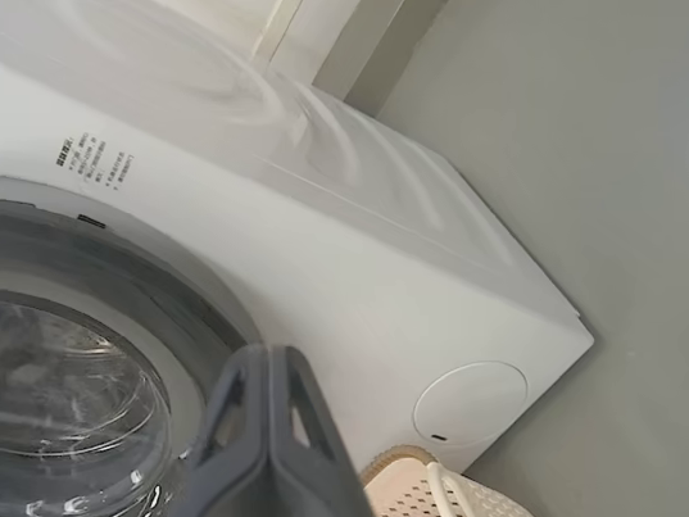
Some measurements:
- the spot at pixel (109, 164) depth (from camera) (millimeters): 397
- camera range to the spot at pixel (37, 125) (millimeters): 373
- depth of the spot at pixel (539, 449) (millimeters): 604
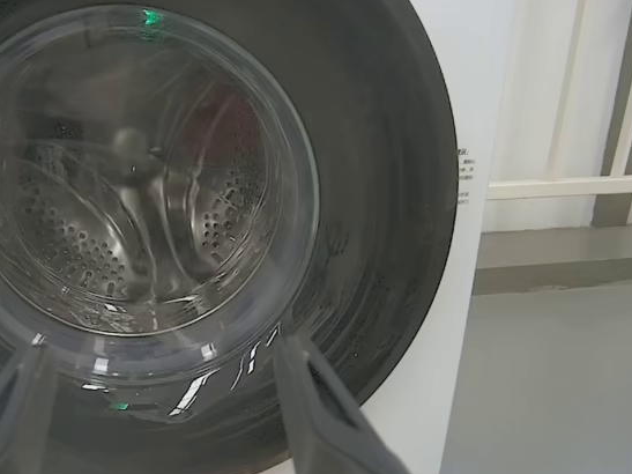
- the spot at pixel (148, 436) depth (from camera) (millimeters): 431
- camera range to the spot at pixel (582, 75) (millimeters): 1494
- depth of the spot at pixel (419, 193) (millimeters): 421
